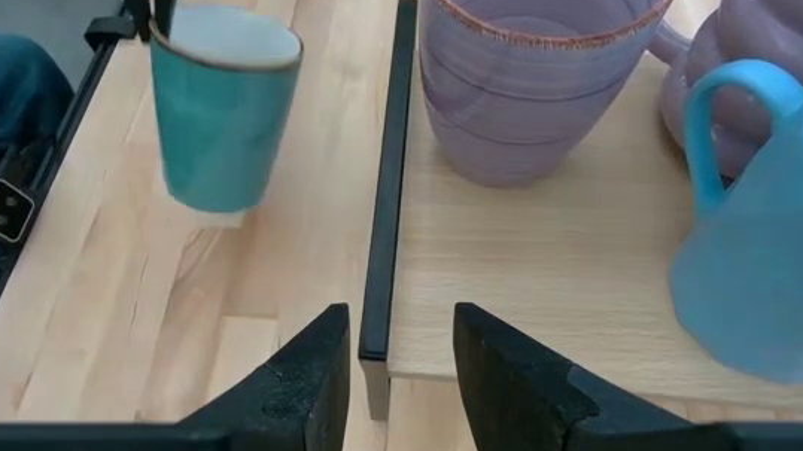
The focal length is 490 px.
Is the lilac mug at pixel (544,57) still farther away than 50 mm along the line the tool tip is pointing? Return a boolean.

true

How far in front of the end effector tip, along its axis, is the blue mug at pixel (767,250), in millimetres?

48 mm

Which way and how far, horizontally and vertically, to line the fingers up with the lilac mug at pixel (544,57), in millimetres?

53 mm right; 56 mm up

